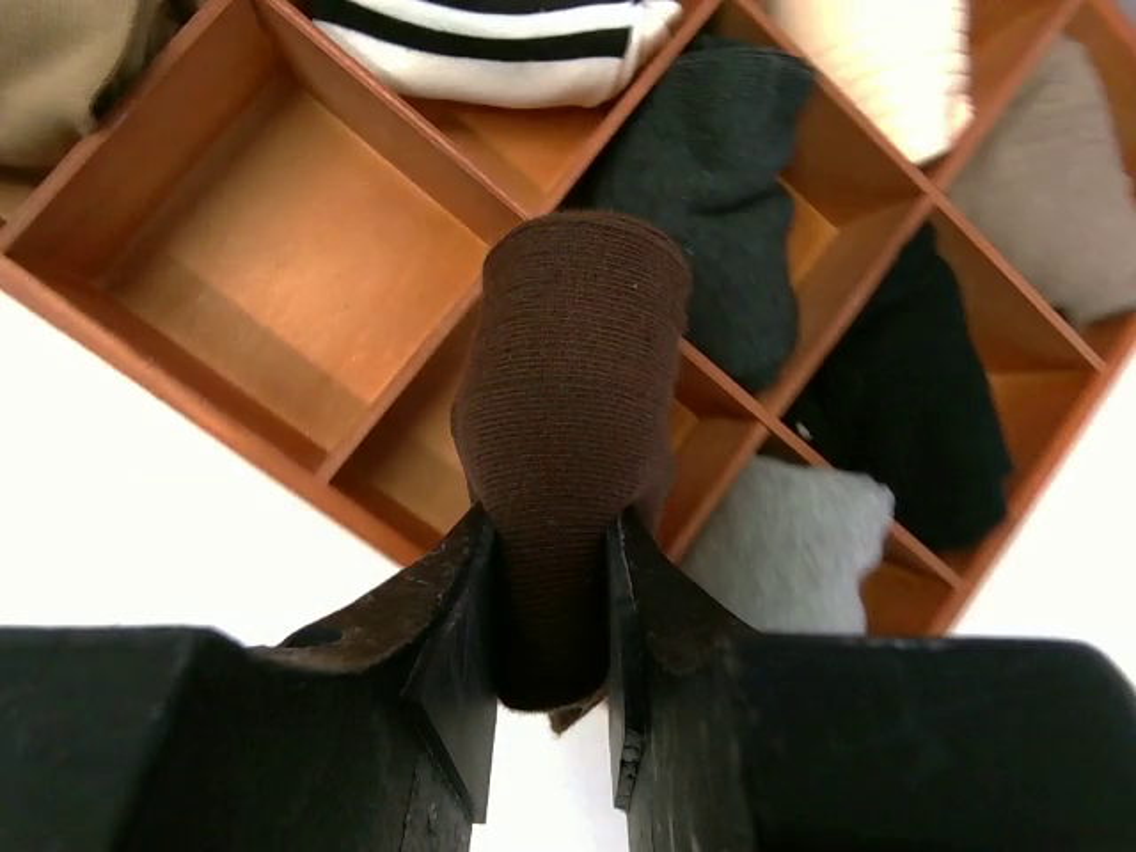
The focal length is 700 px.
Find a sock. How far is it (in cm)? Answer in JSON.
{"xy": [693, 164], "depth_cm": 18.1}
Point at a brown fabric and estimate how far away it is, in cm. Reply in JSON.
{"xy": [561, 409], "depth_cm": 12.1}
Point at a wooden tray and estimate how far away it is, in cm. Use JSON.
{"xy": [267, 240], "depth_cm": 19.9}
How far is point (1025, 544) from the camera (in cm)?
27.0
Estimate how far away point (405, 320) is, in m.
0.21
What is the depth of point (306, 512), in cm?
20.7
